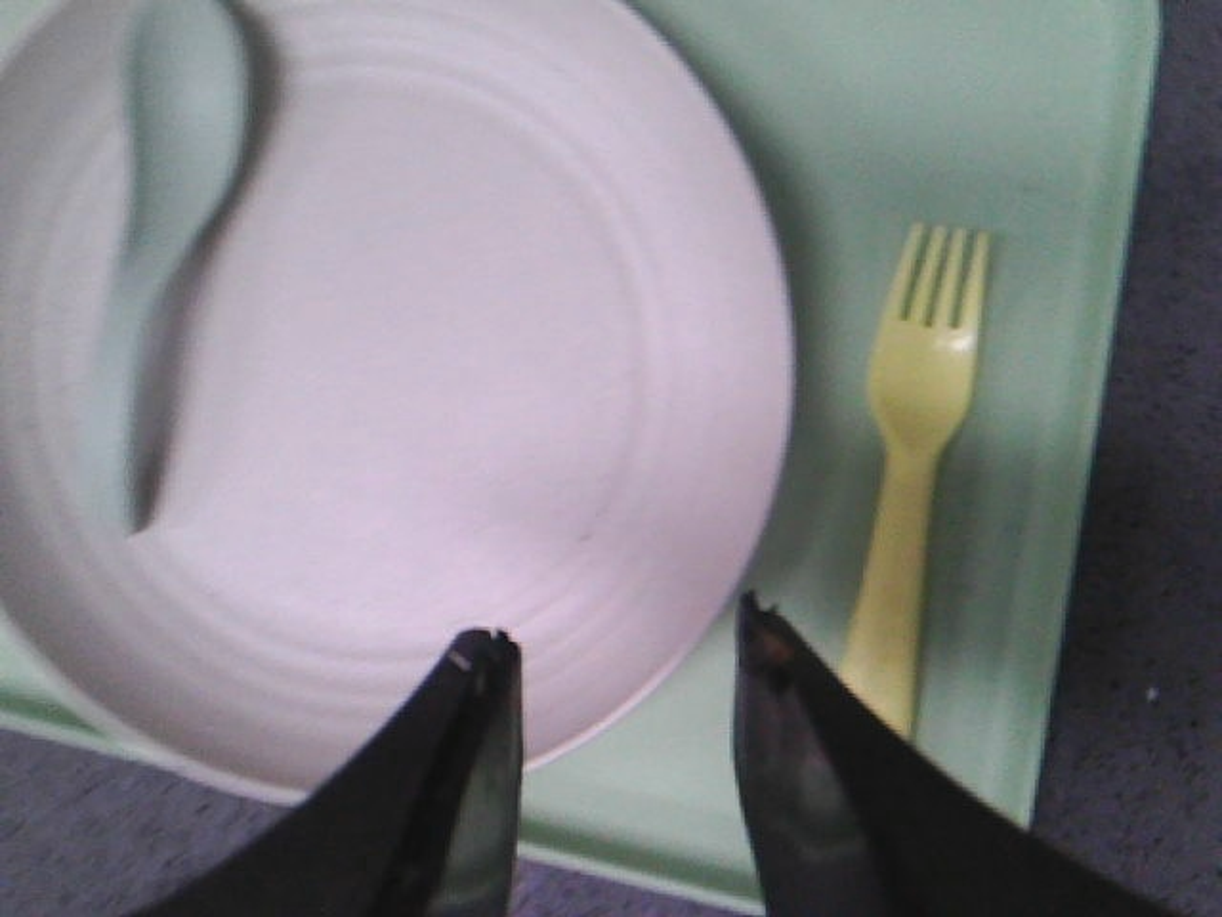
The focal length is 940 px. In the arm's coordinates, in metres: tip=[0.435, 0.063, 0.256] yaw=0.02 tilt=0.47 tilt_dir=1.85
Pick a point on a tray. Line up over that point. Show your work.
Tray: at (884, 115)
Going straight down, the gripper lands at: (686, 610)
Error right in the picture ≈ 0.056 m
Error up in the picture ≈ 0.129 m
Picture right, in the arm's axes = (cos(yaw), sin(yaw)) = (cos(0.02), sin(0.02)) = (1.000, 0.020)
Picture up, in the arm's axes = (-sin(yaw), cos(yaw)) = (-0.020, 1.000)
Move = error right × picture right + error up × picture up = 0.056 × (1.000, 0.020) + 0.129 × (-0.020, 1.000) = (0.053, 0.130) m
New position = tip + move = (0.435, 0.063) + (0.053, 0.130) = (0.488, 0.193) m
Distance to move = √(0.053² + 0.130²) = 0.140 m
Lined up before moving (within 0.02 m)? 0.140 ≥ 0.02, so no
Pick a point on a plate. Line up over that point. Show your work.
Plate: at (482, 383)
Going straight down, the gripper lands at: (686, 610)
Error right in the picture ≈ -0.056 m
Error up in the picture ≈ 0.062 m
Picture right, in the arm's axes = (cos(yaw), sin(yaw)) = (cos(0.02), sin(0.02)) = (1.000, 0.020)
Picture up, in the arm's axes = (-sin(yaw), cos(yaw)) = (-0.020, 1.000)
Move = error right × picture right + error up × picture up = -0.056 × (1.000, 0.020) + 0.062 × (-0.020, 1.000) = (-0.057, 0.061) m
New position = tip + move = (0.435, 0.063) + (-0.057, 0.061) = (0.378, 0.124) m
Distance to move = √((-0.057)² + 0.061²) = 0.083 m
Lined up before moving (within 0.02 m)? 0.083 ≥ 0.02, so no
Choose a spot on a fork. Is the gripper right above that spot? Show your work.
Fork: at (923, 363)
Going straight down, the gripper lands at: (686, 610)
Error right in the picture ≈ 0.062 m
Error up in the picture ≈ 0.062 m
Picture right, in the arm's axes = (cos(yaw), sin(yaw)) = (cos(0.02), sin(0.02)) = (1.000, 0.020)
Picture up, in the arm's axes = (-sin(yaw), cos(yaw)) = (-0.020, 1.000)
Move = error right × picture right + error up × picture up = 0.062 × (1.000, 0.020) + 0.062 × (-0.020, 1.000) = (0.061, 0.063) m
New position = tip + move = (0.435, 0.063) + (0.061, 0.063) = (0.496, 0.126) m
Distance to move = √(0.061² + 0.063²) = 0.088 m
Lined up (within 0.02 m)? 0.088 ≥ 0.02, so no
